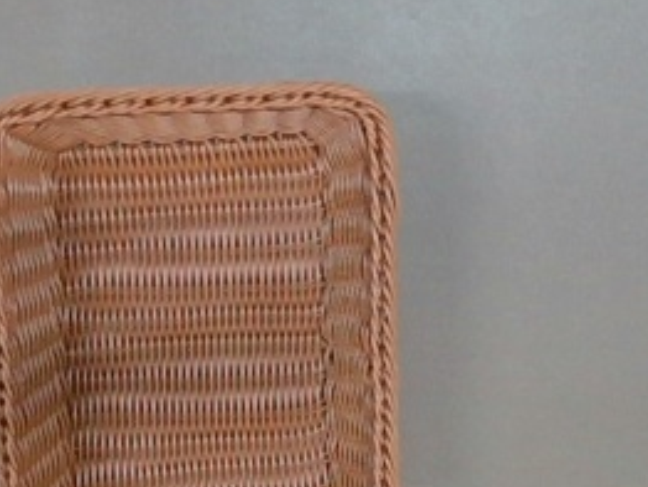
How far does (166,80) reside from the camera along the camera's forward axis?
59.9cm

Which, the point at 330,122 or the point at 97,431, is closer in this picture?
the point at 330,122

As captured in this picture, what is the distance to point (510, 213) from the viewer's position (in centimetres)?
62.4

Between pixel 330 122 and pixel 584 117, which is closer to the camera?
pixel 330 122

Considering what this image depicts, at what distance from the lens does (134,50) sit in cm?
59.5

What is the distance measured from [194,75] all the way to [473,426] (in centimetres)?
29.5

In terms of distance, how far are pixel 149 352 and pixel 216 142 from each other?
145 millimetres

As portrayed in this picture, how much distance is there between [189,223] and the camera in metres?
0.611

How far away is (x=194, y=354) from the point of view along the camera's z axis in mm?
626

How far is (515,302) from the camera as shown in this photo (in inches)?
24.94

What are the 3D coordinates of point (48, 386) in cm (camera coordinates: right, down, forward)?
(-17.7, 9.2, 60.7)

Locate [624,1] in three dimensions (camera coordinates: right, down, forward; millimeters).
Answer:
(188, -152, 608)

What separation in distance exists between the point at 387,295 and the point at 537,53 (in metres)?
0.185

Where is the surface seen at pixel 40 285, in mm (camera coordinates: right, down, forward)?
(-178, 26, 594)

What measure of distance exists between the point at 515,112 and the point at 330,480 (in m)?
0.271

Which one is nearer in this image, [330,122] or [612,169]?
[330,122]

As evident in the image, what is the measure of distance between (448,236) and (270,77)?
15.3cm

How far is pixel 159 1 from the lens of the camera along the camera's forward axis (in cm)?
59.1

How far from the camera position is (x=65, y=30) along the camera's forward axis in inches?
23.25

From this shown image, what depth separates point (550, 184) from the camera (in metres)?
0.623

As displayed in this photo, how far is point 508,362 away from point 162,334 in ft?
0.750
